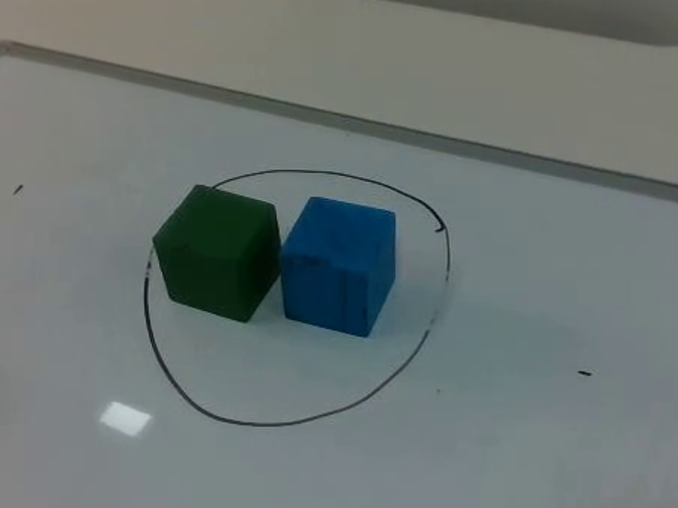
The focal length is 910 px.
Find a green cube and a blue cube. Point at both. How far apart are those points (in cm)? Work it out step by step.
Green cube: pixel (218, 245), depth ≈ 48.5 cm
Blue cube: pixel (339, 254), depth ≈ 47.2 cm
Offset in the image plane ≈ 6.4 cm
Depth offset = 48.5 - 47.2 = 1.3 cm
Straight-line distance = sqrt(offset in the image plane^2 + depth offset^2) = sqrt(6.4^2 + 1.3^2) = 6.5 cm
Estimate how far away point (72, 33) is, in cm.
73.5
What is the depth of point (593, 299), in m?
0.520
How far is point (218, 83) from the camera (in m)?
0.683
